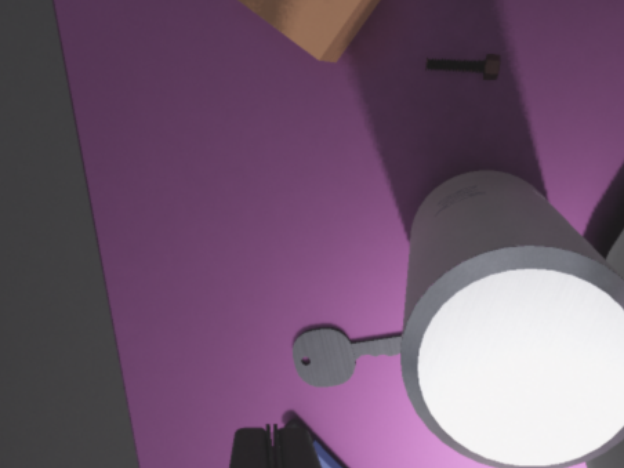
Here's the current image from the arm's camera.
<question>The bolt near [467, 65] is how far from the camera (cm)?</question>
<answer>Roughly 27.0 cm.</answer>
<question>The key near [336, 355] is how far from the camera (cm)?</question>
<answer>Roughly 30.4 cm.</answer>
<question>The can near [519, 330] is how far from the camera (cm)?</question>
<answer>Roughly 15.7 cm.</answer>
<question>The surface at [60, 365] is how far from the camera (cm)?</question>
<answer>Roughly 137.8 cm.</answer>
<question>The surface at [453, 173] is how far from the camera (cm)?</question>
<answer>Roughly 28.4 cm.</answer>
<question>The surface at [503, 304] is how far from the camera (cm)?</question>
<answer>Roughly 15.6 cm.</answer>
<question>Say whether the surface at [401, 250] sits closer to the lens than the surface at [481, 185] does. True or false?</question>
<answer>False.</answer>
